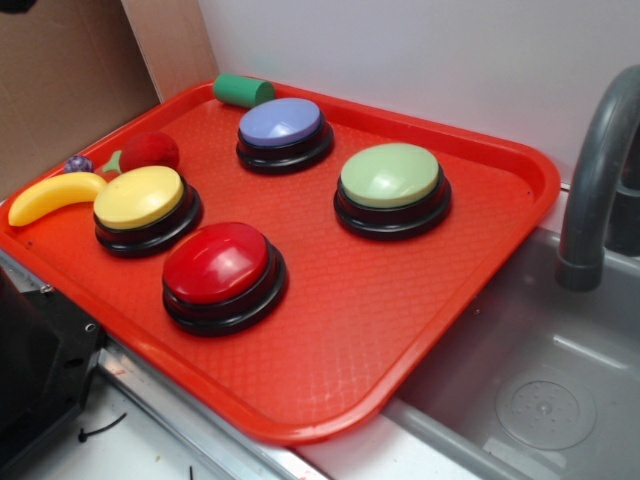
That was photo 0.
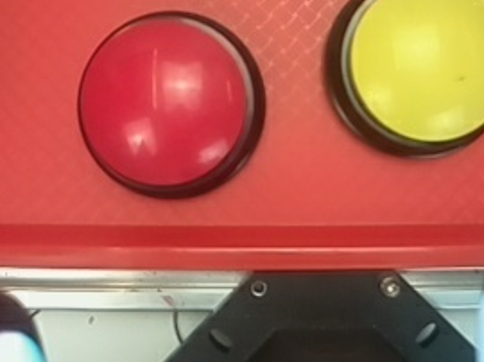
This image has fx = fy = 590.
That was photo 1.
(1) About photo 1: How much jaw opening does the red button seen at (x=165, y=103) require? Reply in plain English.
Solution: The real-world width of the red button seen at (x=165, y=103) is close to 3.0 inches.
